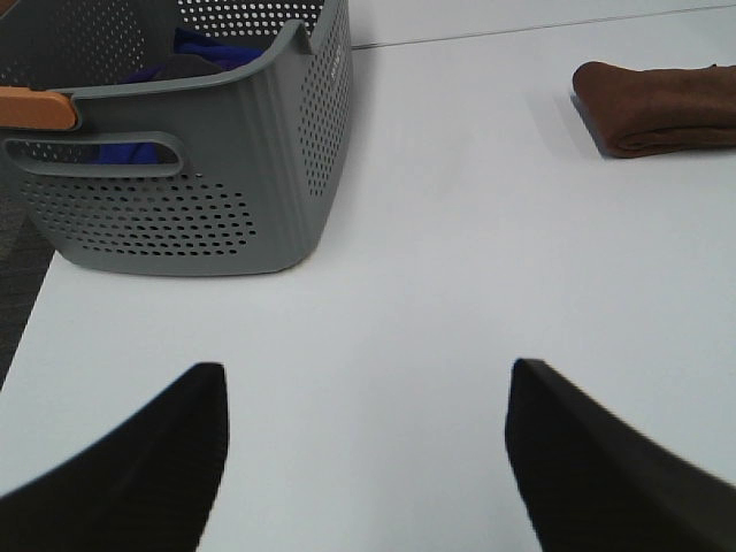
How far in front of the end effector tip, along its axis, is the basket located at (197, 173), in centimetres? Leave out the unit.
26.9

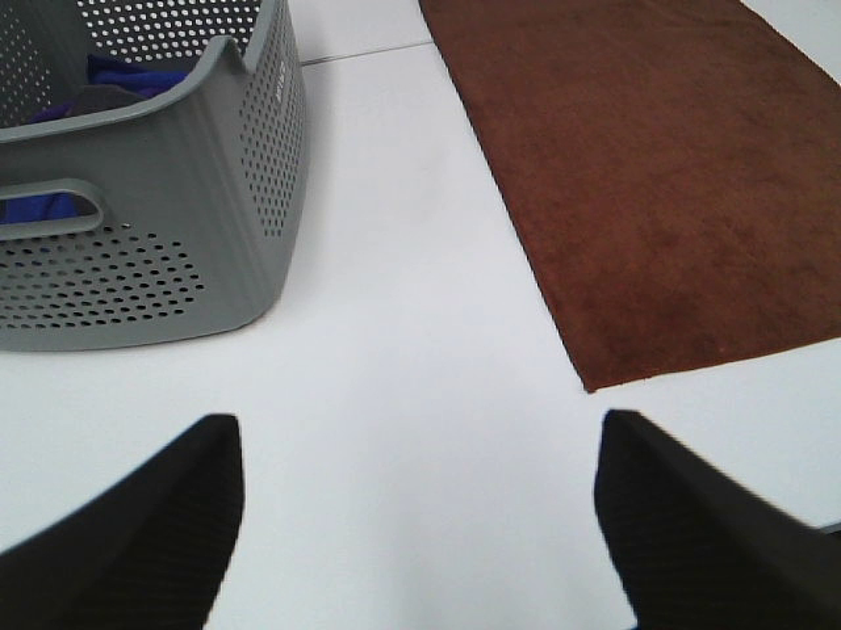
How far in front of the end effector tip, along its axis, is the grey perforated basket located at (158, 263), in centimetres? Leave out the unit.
27.0

